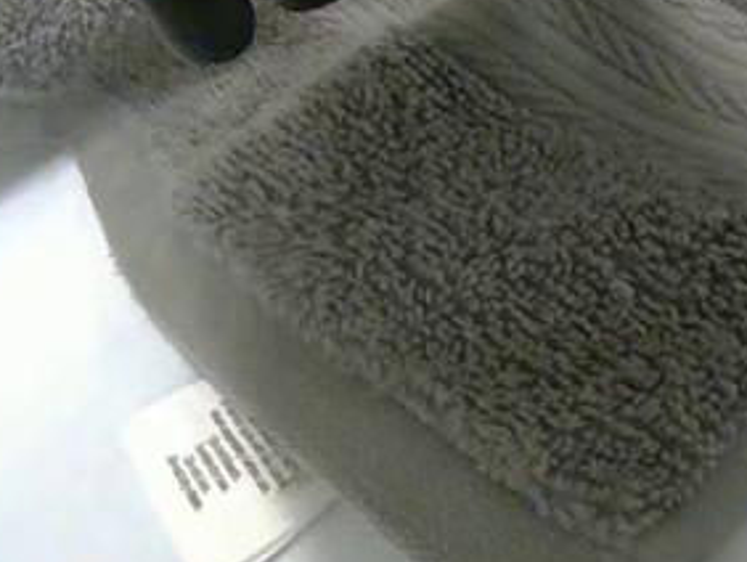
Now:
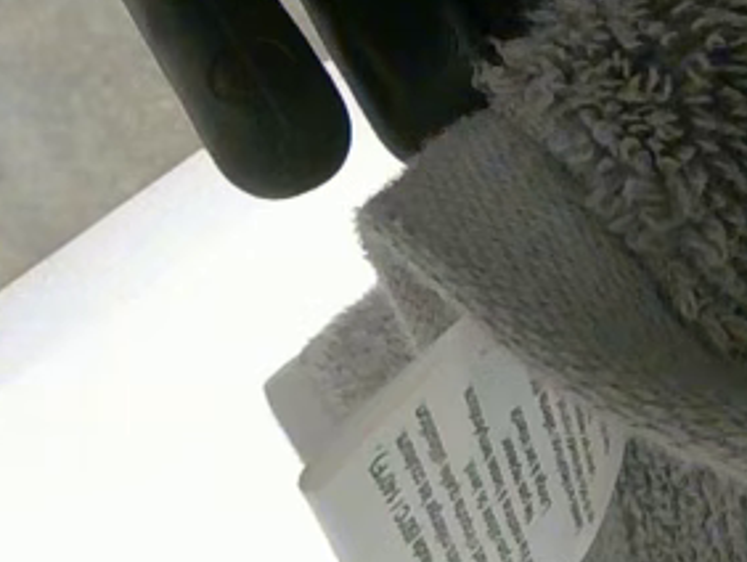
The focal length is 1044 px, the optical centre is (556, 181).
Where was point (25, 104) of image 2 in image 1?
out of view
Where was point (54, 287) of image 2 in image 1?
out of view
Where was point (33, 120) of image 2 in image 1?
out of view
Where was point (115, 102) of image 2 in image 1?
out of view
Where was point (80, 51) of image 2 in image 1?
out of view
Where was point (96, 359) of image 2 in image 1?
out of view
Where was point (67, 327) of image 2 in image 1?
out of view
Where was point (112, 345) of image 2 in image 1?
out of view
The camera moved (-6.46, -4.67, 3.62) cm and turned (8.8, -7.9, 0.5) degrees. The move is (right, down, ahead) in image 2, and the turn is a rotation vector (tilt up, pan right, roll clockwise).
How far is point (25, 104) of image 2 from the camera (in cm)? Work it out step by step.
In image 1: out of view, so can't triangulate
Estimated depth ≈ 61.0 cm
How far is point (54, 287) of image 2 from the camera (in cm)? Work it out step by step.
In image 1: out of view, so can't triangulate
Estimated depth ≈ 58.0 cm
